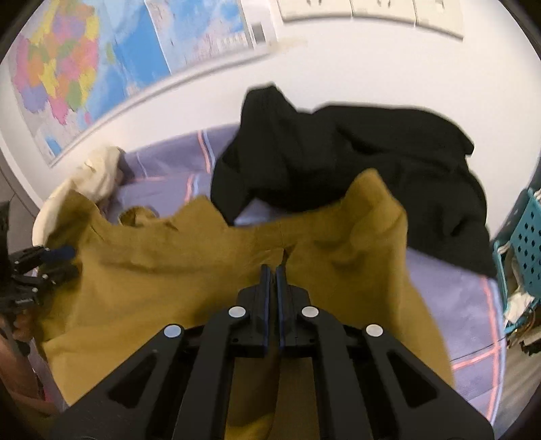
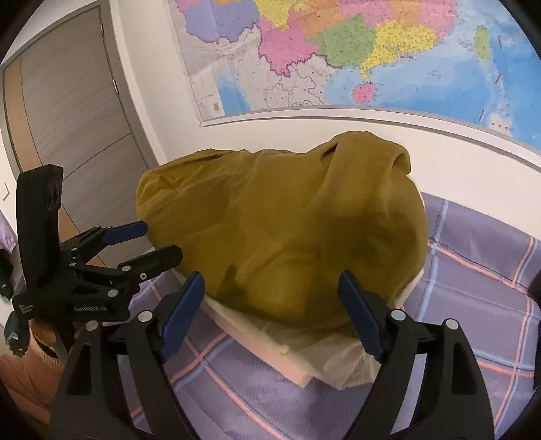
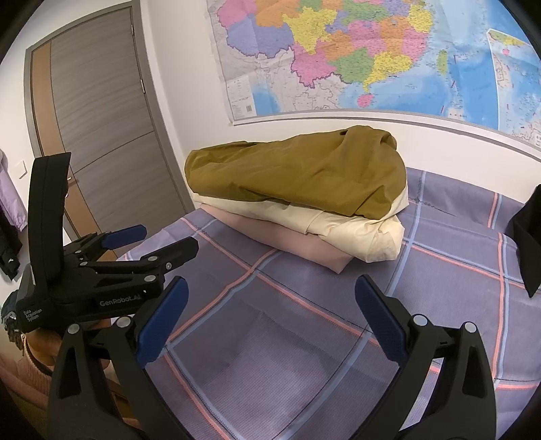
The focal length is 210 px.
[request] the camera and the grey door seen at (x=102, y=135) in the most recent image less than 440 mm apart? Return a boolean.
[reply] false
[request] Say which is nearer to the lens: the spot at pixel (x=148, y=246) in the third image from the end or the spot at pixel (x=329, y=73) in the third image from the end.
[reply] the spot at pixel (x=148, y=246) in the third image from the end
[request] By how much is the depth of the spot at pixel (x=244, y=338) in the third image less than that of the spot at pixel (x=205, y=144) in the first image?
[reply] 138 mm
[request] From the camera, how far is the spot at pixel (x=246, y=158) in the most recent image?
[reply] 369 mm
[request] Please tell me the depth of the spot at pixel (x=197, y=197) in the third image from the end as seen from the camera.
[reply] 212 mm
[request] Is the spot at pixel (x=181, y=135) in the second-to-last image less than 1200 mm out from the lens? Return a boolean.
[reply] true
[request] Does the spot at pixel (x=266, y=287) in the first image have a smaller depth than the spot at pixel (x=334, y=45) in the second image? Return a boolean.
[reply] true
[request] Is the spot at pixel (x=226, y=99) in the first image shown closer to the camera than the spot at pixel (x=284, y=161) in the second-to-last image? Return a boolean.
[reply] false
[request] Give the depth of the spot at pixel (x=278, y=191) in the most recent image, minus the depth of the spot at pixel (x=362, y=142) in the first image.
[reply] 44 mm
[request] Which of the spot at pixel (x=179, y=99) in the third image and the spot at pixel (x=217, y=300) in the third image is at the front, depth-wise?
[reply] the spot at pixel (x=217, y=300) in the third image
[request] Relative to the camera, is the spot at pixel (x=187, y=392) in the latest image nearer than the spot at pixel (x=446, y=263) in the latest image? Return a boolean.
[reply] true
